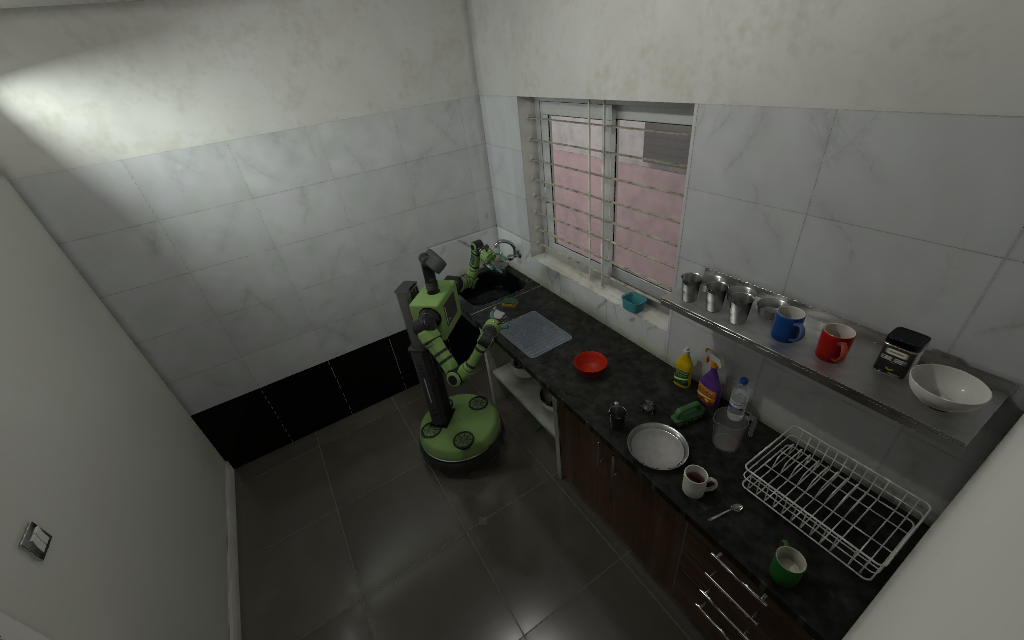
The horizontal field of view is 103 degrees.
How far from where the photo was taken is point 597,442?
196.1 centimetres

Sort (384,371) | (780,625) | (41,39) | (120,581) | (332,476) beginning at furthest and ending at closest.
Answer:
(384,371)
(332,476)
(41,39)
(120,581)
(780,625)

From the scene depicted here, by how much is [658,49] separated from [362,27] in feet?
5.346

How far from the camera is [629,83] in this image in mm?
1688

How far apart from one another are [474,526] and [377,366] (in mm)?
1418

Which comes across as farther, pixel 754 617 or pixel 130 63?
pixel 130 63

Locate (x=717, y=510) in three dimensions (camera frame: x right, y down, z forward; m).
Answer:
(0.729, 0.676, 1.461)

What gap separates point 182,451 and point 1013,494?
119.13 inches

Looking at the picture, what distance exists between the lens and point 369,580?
2184 millimetres

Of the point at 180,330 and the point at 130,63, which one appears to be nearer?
the point at 130,63

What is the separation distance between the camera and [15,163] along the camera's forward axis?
1784 millimetres

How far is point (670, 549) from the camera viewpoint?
1756 mm

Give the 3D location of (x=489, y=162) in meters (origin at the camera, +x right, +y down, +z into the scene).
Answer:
(-0.160, -1.121, 2.929)

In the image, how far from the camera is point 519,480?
8.484 feet

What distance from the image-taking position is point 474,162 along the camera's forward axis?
9.477ft

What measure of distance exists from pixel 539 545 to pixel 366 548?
3.215 feet

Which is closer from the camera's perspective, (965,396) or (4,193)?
(965,396)

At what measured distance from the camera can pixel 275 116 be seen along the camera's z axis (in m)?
2.191

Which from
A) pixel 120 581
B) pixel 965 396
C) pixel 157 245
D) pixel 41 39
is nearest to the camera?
pixel 965 396

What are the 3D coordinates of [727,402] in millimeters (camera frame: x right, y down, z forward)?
(977, 374, 1865)

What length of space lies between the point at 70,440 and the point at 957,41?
2.854m

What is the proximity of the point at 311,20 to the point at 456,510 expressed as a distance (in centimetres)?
278.2

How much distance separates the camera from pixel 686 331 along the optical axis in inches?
76.05
